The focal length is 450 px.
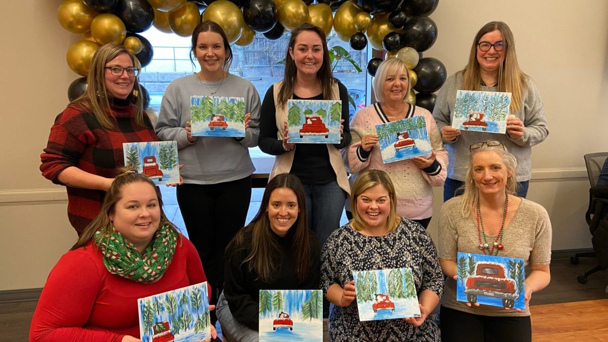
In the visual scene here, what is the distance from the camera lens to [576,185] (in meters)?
4.26

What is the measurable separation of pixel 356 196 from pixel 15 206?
278cm

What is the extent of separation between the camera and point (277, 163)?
2572mm

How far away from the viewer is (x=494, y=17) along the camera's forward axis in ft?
12.6

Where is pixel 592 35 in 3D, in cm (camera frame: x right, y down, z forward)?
(259, -122, 402)

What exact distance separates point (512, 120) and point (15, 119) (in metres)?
3.43

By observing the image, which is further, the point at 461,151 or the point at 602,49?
the point at 602,49

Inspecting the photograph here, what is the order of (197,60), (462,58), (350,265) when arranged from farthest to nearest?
(462,58) → (197,60) → (350,265)

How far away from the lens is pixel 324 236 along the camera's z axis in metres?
2.60

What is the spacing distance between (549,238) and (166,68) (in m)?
3.06

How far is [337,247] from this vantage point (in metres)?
2.13

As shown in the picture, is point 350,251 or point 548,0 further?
point 548,0

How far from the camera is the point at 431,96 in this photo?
131 inches

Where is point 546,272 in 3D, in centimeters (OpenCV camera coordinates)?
(118, 50, 218)

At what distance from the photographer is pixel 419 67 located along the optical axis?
323 cm

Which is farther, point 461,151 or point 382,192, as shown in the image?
point 461,151

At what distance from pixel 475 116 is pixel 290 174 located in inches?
46.1

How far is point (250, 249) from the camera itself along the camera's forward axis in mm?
2125

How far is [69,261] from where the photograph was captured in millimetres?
1606

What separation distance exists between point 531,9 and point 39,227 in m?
4.44

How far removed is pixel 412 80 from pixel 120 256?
92.0 inches

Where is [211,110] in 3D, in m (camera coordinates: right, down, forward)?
(-0.51, -0.34, 2.48)

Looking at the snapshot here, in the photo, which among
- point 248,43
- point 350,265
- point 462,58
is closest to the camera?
point 350,265
